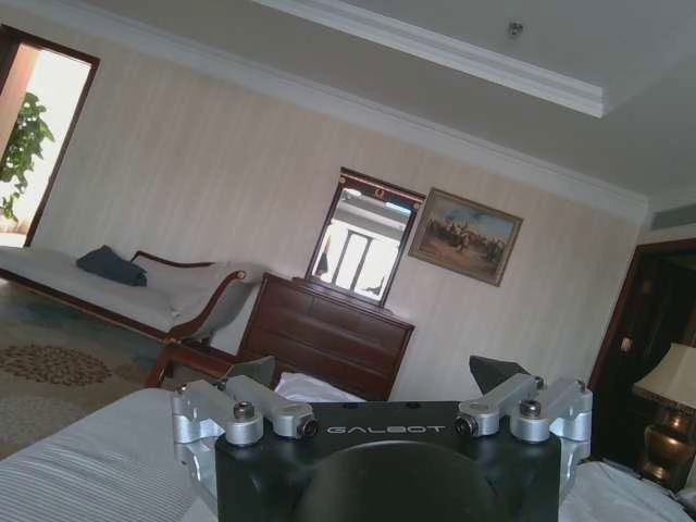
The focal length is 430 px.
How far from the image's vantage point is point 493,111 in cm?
297.0

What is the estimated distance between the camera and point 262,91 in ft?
11.742

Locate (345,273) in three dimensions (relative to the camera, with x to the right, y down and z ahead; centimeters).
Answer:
(-4.8, 5.1, 350.4)

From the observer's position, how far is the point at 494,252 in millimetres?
3511

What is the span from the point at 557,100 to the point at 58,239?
3920 mm

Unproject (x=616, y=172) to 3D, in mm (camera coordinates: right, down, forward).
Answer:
(2017, -724, 3256)

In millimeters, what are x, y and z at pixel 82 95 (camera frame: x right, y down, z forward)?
(-2266, -1450, 3580)

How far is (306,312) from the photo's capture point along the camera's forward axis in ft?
10.137

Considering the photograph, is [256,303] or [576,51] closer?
[576,51]

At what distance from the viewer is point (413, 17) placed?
96.60 inches

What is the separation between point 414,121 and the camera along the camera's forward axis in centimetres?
350.6

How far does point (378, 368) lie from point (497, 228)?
59.25 inches

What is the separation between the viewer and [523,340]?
11.446ft

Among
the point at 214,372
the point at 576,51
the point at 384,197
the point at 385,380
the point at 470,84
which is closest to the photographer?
the point at 214,372

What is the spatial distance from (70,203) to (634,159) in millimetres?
4382

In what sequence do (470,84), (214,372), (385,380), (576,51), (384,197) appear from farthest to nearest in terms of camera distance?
(384,197) > (385,380) > (470,84) > (576,51) > (214,372)

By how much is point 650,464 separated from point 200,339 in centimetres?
299.4

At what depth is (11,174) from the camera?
12.770 feet

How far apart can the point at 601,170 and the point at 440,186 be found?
1.220 metres

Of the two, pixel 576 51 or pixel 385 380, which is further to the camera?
pixel 385 380

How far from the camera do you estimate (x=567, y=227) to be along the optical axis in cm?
350.6

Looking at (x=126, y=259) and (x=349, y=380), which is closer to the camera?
(x=349, y=380)

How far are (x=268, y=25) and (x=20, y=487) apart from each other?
111.69 inches
